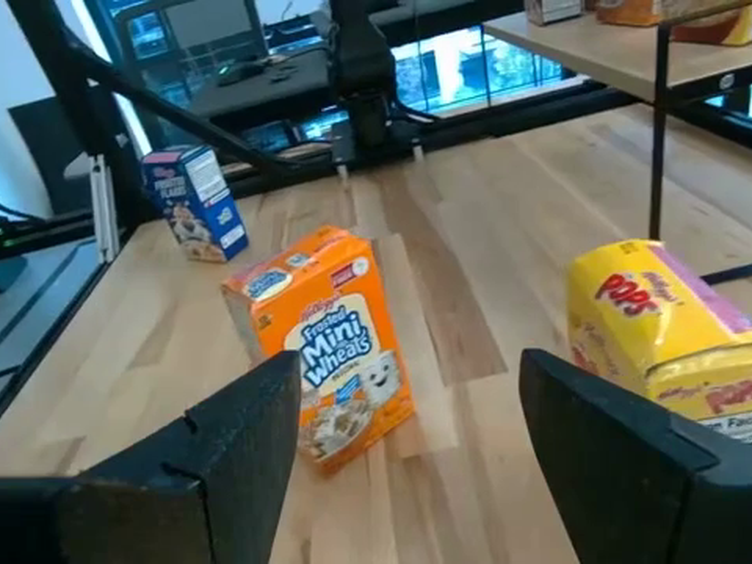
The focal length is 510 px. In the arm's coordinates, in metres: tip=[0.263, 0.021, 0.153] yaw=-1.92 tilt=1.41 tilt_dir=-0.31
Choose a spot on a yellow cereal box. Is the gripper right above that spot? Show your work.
Yellow cereal box: at (663, 337)
Where the gripper would land: below the image
Gap right in the image ≈ 0.074 m
Gap up in the image ≈ 0.044 m
Image right, in the arm's axes = (cos(yaw), sin(yaw)) = (cos(-1.92), sin(-1.92)) = (-0.342, -0.940)
Image up, in the arm's axes = (-sin(yaw), cos(yaw)) = (0.940, -0.342)
Move = gap right × image right + gap up × image up = 0.074 × (-0.342, -0.940) + 0.044 × (0.940, -0.342) = (0.016, -0.085) m
Goal = tip + move = (0.263, 0.021) + (0.016, -0.085) = (0.279, -0.064) m
Distance to move = √(0.016² + (-0.085)²) = 0.086 m
Lined up (within 0.02 m)? 0.086 ≥ 0.02, so no
